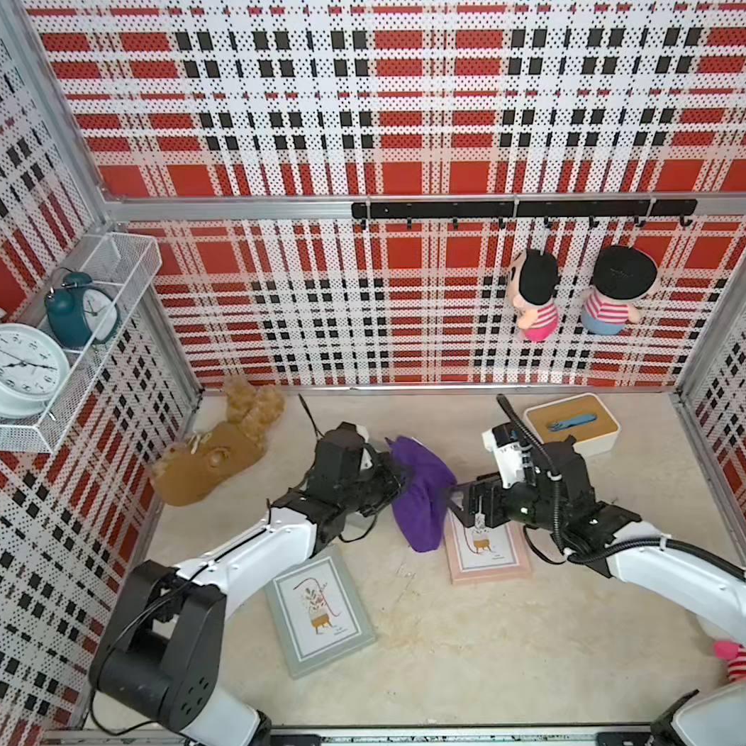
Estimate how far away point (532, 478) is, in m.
0.68
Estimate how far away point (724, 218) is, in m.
0.95
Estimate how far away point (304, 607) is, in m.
0.90
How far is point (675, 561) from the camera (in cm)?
54.7
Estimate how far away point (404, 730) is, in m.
0.78
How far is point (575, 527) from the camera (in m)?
0.66
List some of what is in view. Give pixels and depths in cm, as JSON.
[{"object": "black hook rail", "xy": [684, 210], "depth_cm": 90.0}, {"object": "teal alarm clock", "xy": [82, 314], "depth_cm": 72.1}, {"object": "doll with pink clothes", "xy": [533, 285], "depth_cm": 99.3}, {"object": "green picture frame", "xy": [319, 623], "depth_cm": 87.4}, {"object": "doll with blue clothes", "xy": [624, 275], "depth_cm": 94.0}, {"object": "brown plush toy", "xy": [191, 469], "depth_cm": 98.1}]
